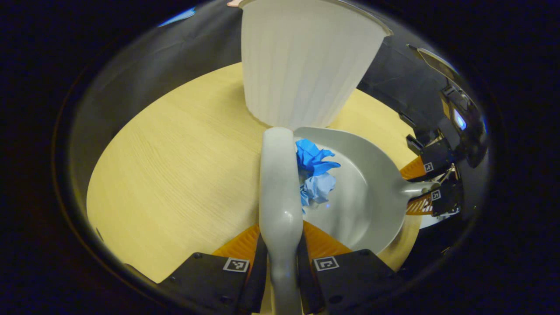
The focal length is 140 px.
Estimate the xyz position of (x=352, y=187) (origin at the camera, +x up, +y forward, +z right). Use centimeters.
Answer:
(-5.3, 19.5, 11.6)

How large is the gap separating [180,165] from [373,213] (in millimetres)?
323

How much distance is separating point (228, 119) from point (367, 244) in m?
0.334

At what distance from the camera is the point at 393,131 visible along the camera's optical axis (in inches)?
12.73

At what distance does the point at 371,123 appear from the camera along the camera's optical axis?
31.3 centimetres

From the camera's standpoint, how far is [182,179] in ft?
0.561

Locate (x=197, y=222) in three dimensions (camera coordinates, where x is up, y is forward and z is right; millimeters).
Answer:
(-97, 144, -111)

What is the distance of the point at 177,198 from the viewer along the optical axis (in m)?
0.154

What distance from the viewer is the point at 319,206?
0.566ft

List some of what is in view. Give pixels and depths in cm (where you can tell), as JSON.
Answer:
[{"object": "white ribbed garbage bin", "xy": [302, 61]}, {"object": "round wooden table", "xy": [175, 166], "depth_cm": 17.8}, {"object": "grey dustpan", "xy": [363, 188], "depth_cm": 19.7}, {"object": "grey broom", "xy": [279, 183], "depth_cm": 11.7}]

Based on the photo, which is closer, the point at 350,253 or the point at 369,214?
the point at 350,253

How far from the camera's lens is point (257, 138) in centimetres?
22.6

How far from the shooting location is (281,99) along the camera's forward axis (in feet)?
0.585

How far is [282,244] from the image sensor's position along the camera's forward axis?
9.3cm

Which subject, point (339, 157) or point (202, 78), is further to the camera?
point (202, 78)

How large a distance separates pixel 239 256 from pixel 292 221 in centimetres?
5.3

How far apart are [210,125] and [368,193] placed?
310 millimetres
